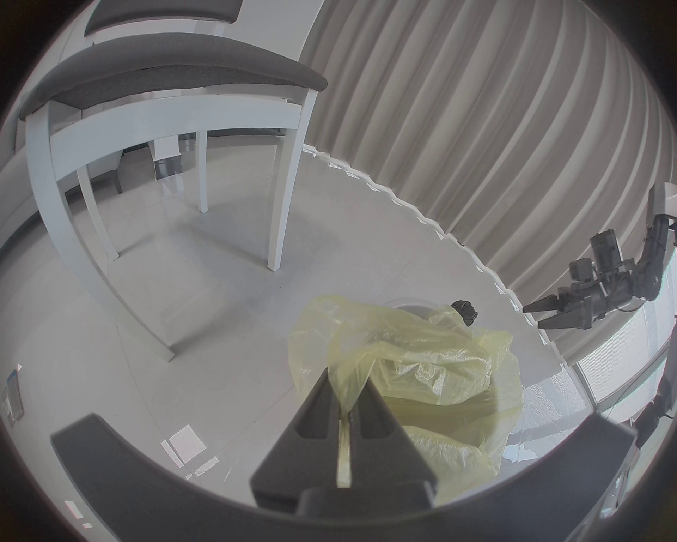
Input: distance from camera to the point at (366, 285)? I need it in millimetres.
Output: Looks like 577 mm.
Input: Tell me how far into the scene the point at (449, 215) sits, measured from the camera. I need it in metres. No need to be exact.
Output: Estimated at 1.09 m.
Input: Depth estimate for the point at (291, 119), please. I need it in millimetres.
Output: Around 225 mm.
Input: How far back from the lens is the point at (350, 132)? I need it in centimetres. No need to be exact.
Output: 123 cm.
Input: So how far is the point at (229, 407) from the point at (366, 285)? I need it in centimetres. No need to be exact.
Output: I get 48 cm.
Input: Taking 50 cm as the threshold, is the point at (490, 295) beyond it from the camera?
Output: Yes
